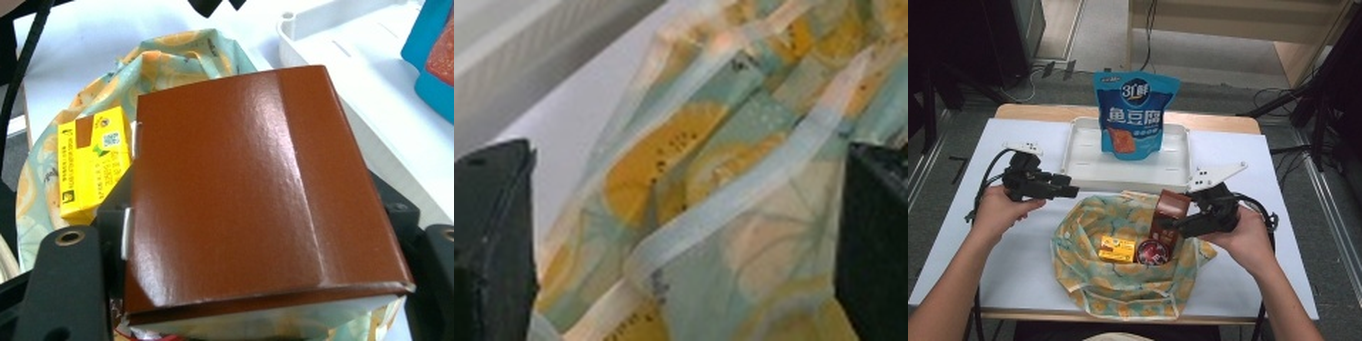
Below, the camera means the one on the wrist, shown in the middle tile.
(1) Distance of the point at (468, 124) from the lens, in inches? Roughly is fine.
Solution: 8
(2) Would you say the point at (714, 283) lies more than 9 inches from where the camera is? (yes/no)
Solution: no
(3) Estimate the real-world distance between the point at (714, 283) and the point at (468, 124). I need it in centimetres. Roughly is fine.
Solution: 11
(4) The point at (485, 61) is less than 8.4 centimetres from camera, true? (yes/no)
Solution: no
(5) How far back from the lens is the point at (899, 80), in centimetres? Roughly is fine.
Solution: 16
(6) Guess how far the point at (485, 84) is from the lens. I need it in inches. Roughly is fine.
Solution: 8
